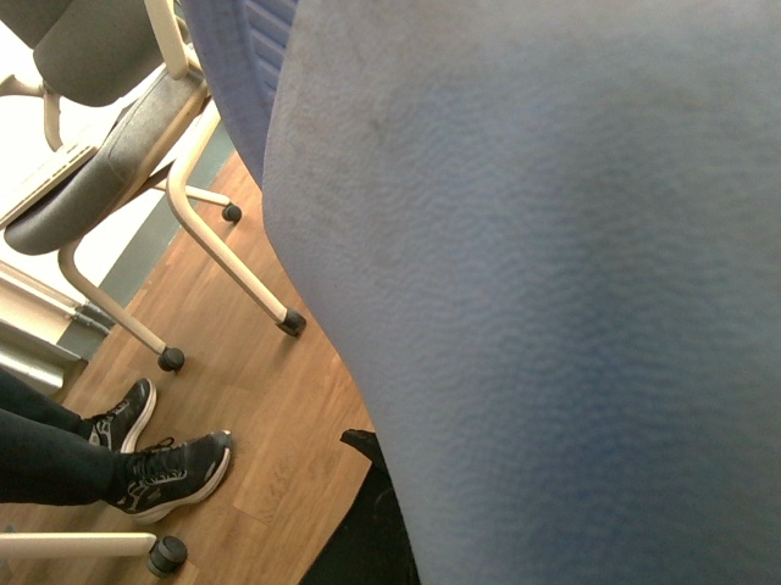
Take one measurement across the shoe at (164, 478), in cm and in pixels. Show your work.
Real size ≈ 20.1 cm
Opposite edges: (122, 496), (230, 453)
Size in pixels = √((230 − 122)² + (496 − 453)²) = 116 px
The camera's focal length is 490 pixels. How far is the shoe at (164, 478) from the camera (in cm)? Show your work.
Depth = focal length × real size / size in pixels = 490 × 20.1 / 116 = 84.9 cm
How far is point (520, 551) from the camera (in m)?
0.079
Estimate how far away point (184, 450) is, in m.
0.862
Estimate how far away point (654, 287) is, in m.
0.068
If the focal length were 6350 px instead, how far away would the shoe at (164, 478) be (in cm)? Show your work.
Depth = focal length × real size / size in pixels = 6350 × 20.1 / 116 = 1100.3 cm
